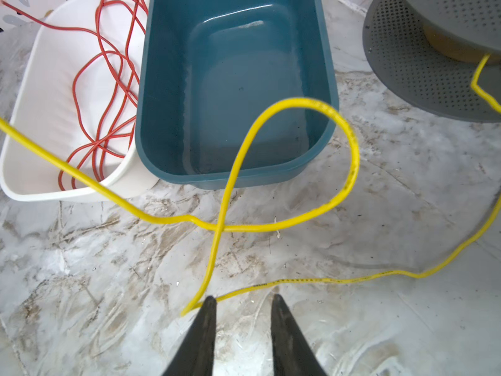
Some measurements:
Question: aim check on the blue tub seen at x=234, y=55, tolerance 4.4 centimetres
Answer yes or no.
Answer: no

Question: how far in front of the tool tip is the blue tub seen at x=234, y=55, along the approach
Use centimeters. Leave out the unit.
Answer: 24

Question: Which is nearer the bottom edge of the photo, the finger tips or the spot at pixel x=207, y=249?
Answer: the finger tips

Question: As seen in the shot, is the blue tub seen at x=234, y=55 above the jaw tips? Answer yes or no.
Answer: yes

